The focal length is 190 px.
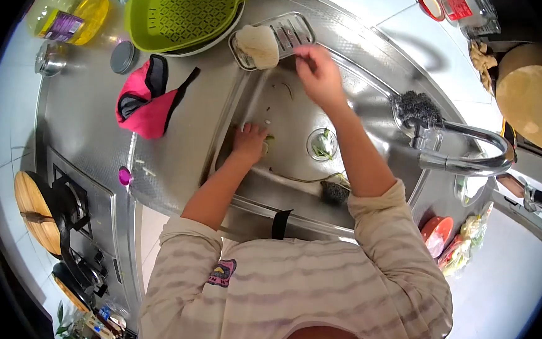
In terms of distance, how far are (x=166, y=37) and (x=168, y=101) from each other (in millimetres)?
141

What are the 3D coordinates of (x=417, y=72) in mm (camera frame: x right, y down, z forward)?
(394, -260, 356)

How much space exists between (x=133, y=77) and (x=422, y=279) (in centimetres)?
61.5

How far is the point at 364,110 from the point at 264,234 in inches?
19.34

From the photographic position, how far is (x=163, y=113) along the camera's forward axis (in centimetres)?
34.1

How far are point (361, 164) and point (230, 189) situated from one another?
0.816ft

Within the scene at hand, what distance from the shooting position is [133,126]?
0.32 meters

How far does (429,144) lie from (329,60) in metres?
0.45

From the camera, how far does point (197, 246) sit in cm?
26.0

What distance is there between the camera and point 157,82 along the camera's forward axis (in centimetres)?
33.2

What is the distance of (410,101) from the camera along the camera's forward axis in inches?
14.01

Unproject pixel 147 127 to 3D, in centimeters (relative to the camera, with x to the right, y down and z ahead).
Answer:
(-25.9, -8.5, 33.3)

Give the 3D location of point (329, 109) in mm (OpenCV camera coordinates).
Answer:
(91, -94, 280)

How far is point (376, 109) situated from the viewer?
0.54 meters

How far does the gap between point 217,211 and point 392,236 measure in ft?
0.96

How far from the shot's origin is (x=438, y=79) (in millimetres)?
314

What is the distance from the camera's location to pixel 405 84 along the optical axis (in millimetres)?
370

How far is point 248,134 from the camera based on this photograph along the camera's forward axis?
473 mm
